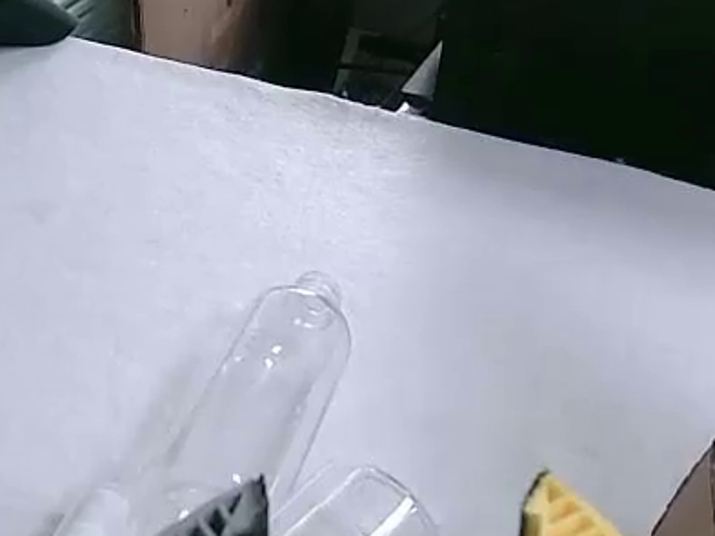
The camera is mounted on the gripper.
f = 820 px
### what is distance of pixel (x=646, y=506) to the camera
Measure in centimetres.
28.5 cm

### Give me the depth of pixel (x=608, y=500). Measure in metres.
0.285 m

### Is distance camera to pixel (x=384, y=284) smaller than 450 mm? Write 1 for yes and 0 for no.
1

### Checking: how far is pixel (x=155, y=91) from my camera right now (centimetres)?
46.0 cm

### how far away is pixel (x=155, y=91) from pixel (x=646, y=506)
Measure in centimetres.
32.9 cm

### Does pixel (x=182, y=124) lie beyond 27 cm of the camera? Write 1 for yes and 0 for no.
1

